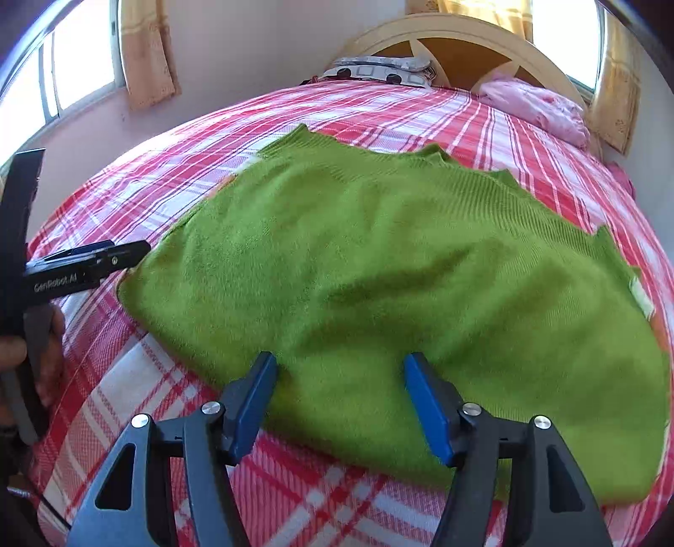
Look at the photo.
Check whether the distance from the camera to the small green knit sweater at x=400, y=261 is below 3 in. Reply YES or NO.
NO.
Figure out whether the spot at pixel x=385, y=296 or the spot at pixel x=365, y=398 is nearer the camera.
The spot at pixel x=365, y=398.
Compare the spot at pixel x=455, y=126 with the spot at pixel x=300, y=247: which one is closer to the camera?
The spot at pixel x=300, y=247.
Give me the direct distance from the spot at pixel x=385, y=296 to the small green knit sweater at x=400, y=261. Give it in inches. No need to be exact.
Roughly 1 in.
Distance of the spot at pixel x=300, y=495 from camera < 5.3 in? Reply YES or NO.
YES.
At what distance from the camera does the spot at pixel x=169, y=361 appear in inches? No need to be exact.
Roughly 5 in.
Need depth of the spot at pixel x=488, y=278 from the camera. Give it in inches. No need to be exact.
Roughly 5 in.
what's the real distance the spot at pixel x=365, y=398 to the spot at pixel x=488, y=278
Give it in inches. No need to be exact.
Roughly 3 in.
